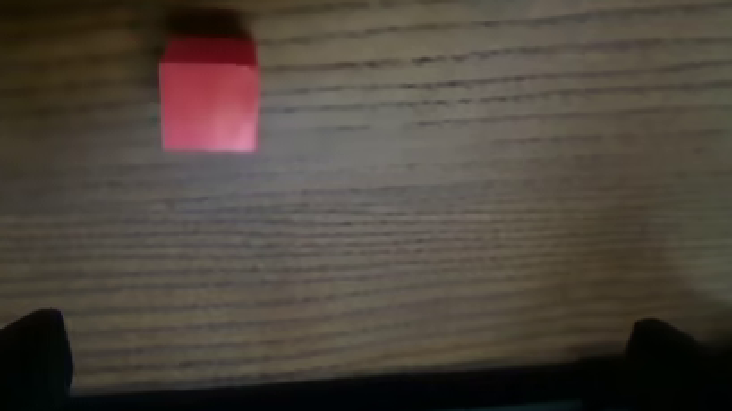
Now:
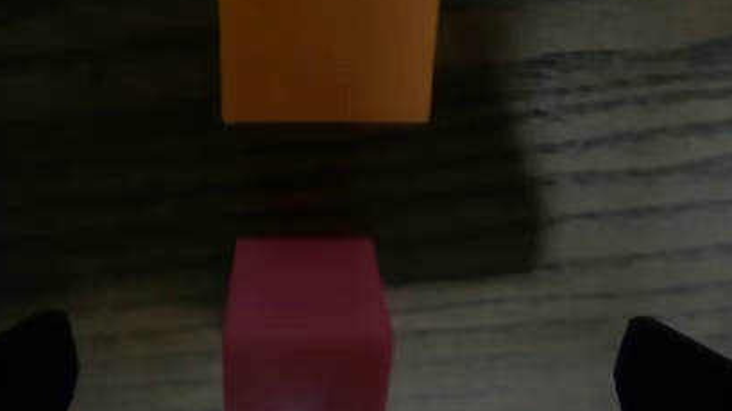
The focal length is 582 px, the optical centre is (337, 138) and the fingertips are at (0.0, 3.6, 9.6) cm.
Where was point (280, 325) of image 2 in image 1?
[194, 60]
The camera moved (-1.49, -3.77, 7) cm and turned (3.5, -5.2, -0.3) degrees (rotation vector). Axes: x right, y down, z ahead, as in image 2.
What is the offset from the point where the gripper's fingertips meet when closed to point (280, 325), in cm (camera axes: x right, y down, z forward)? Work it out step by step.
Match in image 1: (194, 60)
Lens distortion: small
With the camera's turn undone = (194, 60) rotated by (-3.5, 5.2, 0.3) degrees = (250, 96)
Disparity in y = 96 - 325 = -229 px
Pixels from centre = 96 - 138 = -42 px
Depth = (focal length * move down - pixels from centre * move ahead) / disparity = (582 * (-3.77) - (-42) * 7) / (-229) = (-2194.14 - (-294)) / (-229) = -1900.14 / (-229) = 8.3 cm
Right of the camera = (x - centre x) * depth / focal length = (280 - 337) * 8.3 / 582 = -0.8 cm
Down from the camera = (y - centre y) * depth / focal length = (325 - 138) * 8.3 / 582 = 2.7 cm
From the fingertips = (right, down, depth) - fingertips = (-0.8, 2.7, 8.3) - (0.0, 3.6, 9.6) = (-0.8, -0.9, -1.3) cm
If I closed now, would that point be between the fingertips? maybe
